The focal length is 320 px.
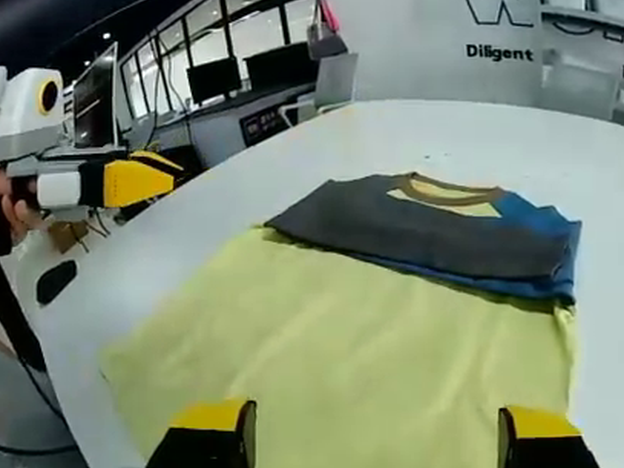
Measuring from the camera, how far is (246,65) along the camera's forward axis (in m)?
3.827

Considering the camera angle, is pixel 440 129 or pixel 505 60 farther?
pixel 505 60

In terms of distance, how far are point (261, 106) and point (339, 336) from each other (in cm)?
230.8

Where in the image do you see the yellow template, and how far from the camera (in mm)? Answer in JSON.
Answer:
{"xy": [351, 367], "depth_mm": 200}

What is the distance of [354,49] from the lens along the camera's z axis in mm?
2477

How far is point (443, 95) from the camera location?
7.741 ft

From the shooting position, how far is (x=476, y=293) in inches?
8.91

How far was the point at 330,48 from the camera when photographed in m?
2.343

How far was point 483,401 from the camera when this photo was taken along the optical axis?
0.152 metres

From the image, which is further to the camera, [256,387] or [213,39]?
[213,39]

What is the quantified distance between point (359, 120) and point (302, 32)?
317.8 centimetres

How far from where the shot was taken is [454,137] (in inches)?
22.88

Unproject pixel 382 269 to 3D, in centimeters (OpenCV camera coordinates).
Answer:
(6.2, 3.1, 28.0)

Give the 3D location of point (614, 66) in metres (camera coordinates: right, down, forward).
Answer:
(2.116, -1.350, 1.357)

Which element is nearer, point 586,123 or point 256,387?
point 256,387

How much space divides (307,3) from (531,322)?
12.951 feet

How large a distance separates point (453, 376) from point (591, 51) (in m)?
2.714

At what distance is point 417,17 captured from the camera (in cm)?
210.0
